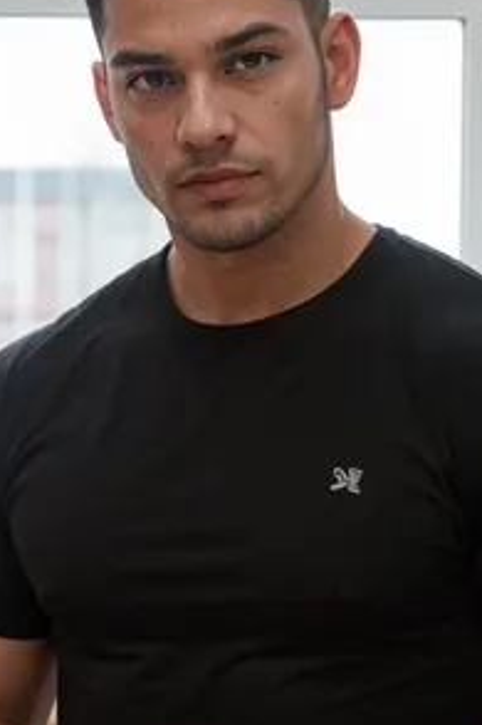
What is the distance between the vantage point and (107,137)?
10.5 ft

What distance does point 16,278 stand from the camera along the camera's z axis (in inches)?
126

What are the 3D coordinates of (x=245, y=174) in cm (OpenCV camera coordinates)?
(0, -13, 165)

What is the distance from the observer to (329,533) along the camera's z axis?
1.64 m

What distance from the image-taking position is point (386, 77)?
3.23m

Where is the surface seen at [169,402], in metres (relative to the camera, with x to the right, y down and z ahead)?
(-0.05, 0.03, 1.74)

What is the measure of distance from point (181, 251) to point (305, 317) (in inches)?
4.6

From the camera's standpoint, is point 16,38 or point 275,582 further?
point 16,38

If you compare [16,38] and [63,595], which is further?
[16,38]

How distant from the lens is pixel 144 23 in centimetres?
167

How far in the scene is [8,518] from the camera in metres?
1.80

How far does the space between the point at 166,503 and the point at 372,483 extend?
16 cm

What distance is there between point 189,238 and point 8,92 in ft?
5.19

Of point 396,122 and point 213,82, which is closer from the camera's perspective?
point 213,82

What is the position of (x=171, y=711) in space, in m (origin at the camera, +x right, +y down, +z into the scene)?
(-0.05, 0.26, 1.69)

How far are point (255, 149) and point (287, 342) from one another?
16cm

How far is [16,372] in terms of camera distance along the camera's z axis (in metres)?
1.84

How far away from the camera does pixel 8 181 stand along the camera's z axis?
3.21 m

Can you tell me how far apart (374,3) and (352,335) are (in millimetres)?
1571

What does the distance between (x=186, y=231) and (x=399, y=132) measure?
1.59m

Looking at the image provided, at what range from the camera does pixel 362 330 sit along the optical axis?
5.62 ft
